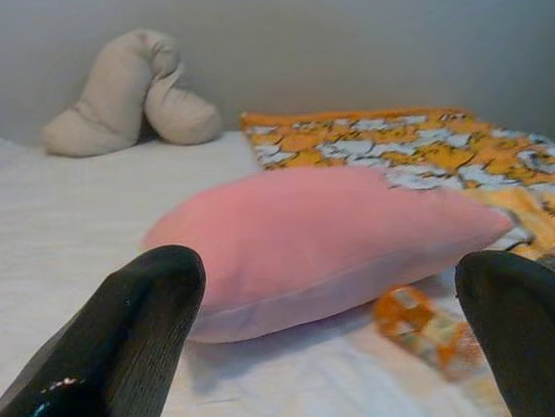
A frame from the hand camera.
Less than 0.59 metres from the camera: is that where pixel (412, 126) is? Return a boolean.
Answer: False
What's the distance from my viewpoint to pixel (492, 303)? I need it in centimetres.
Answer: 9 centimetres, roughly.
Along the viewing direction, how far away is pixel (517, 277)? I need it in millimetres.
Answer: It's 80 millimetres away.
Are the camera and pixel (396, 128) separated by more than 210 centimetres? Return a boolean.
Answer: False
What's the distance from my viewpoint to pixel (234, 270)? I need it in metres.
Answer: 0.37 metres.
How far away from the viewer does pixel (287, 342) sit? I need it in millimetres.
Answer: It's 425 millimetres away.
